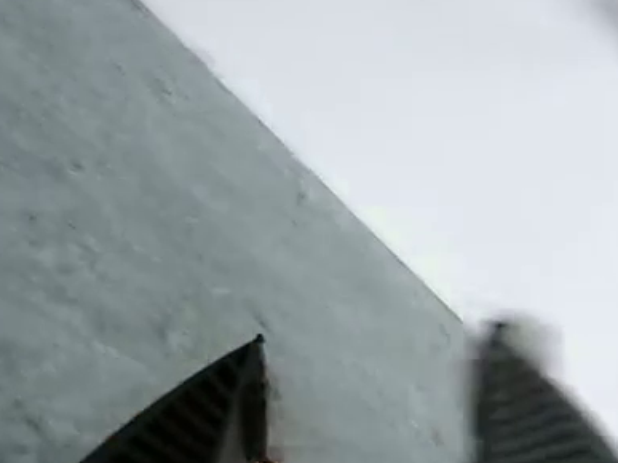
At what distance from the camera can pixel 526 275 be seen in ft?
1.839

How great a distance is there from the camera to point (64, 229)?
0.274 metres

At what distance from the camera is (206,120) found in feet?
1.334

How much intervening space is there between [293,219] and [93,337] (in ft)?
0.609

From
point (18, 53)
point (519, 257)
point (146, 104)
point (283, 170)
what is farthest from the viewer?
point (519, 257)

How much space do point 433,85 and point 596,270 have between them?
20.5 centimetres

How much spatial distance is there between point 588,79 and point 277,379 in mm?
292

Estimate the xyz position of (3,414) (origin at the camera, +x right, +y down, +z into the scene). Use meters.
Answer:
(-0.090, 0.054, 0.213)

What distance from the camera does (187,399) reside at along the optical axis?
0.115m

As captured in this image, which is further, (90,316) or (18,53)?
(18,53)

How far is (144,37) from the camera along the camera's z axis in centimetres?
40.4

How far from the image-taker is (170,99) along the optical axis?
38.9 cm

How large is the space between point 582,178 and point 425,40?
0.504ft

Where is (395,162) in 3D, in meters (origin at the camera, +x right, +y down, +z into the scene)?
(0.060, -0.048, 0.506)

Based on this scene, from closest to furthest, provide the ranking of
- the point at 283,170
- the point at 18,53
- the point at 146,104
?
the point at 18,53
the point at 146,104
the point at 283,170

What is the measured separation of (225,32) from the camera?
0.459m

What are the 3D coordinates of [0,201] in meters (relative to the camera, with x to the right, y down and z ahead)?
(-0.109, -0.010, 0.257)

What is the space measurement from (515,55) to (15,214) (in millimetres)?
327

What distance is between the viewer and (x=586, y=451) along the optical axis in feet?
0.309

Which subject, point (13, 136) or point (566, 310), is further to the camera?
point (566, 310)

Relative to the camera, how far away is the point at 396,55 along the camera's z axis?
0.463 meters

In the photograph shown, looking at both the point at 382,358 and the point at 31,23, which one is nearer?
the point at 31,23

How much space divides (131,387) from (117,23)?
0.708 ft
